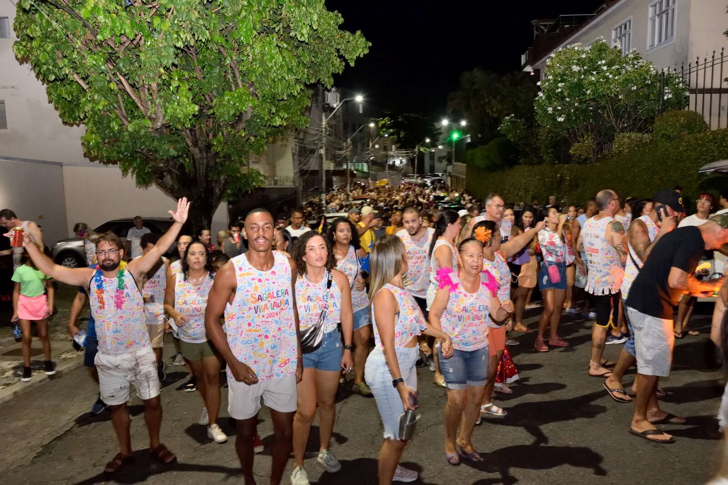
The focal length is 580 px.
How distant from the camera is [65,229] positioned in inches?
856

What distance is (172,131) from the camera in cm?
1202

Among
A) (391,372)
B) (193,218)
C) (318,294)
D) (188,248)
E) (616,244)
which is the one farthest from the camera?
(193,218)

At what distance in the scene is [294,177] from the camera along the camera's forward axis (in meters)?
37.3

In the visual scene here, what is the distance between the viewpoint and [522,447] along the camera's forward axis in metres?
4.97

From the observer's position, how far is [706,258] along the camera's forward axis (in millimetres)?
9008

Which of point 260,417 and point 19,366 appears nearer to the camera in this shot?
point 260,417

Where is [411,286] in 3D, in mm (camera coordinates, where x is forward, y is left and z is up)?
(6902, -563, -531)

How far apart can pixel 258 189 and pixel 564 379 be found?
20.9 m

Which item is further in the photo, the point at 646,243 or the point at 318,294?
the point at 646,243

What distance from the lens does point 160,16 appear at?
10.0 meters

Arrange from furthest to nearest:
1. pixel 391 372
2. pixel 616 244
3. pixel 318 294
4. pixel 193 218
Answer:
pixel 193 218, pixel 616 244, pixel 318 294, pixel 391 372

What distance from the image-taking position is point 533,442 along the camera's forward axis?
199 inches

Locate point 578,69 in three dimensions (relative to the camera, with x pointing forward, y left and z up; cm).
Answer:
(2052, -763, 616)

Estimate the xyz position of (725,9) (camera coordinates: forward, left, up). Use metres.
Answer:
(17.53, -10.98, 7.08)

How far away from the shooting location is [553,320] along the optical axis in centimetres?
799

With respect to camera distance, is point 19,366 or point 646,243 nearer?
point 646,243

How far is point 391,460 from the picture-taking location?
3.81 m

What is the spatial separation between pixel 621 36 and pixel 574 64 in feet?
17.5

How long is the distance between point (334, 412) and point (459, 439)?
43.1 inches

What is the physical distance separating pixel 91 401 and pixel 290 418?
380 cm

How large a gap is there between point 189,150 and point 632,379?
9.95 meters

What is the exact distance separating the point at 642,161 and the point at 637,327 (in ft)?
31.4
